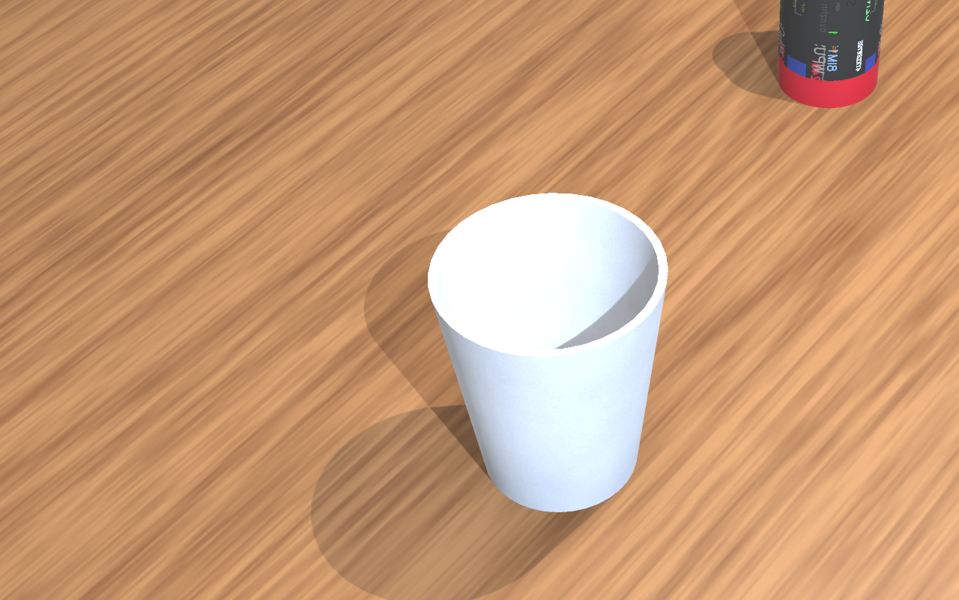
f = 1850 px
**Question:** closer one? point 948,157 / the cup at 546,300
**Answer:** the cup at 546,300

**Question:** Which object lies further away from the lens, point 476,392 or point 216,157?
**Answer:** point 216,157

**Question:** Estimate how far from the lens point 502,369 is. Round it. Say it as you would aloud.
**Answer:** sixty-one centimetres

**Question:** Is point 551,418 in front of point 449,383, as seen from the camera?
**Answer:** yes

